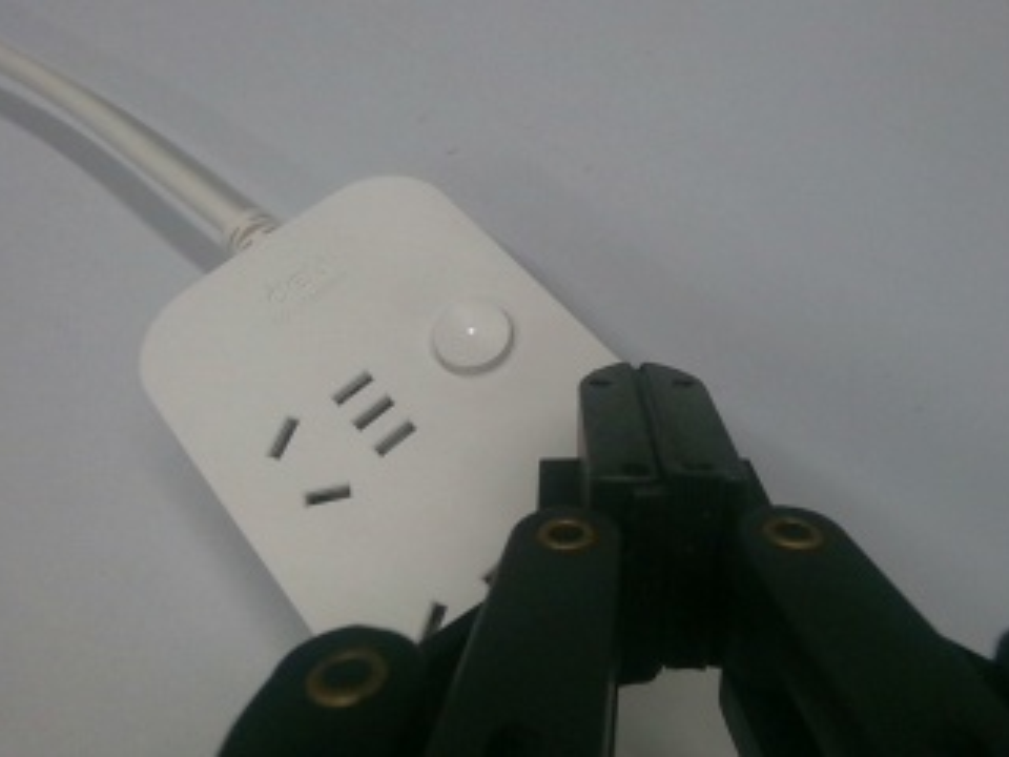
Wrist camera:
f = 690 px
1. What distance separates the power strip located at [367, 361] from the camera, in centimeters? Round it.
About 12 cm.
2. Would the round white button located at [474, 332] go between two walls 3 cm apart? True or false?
True.
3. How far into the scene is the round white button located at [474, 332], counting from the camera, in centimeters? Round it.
About 12 cm.
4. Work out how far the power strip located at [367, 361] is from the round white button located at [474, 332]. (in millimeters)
About 20 mm.
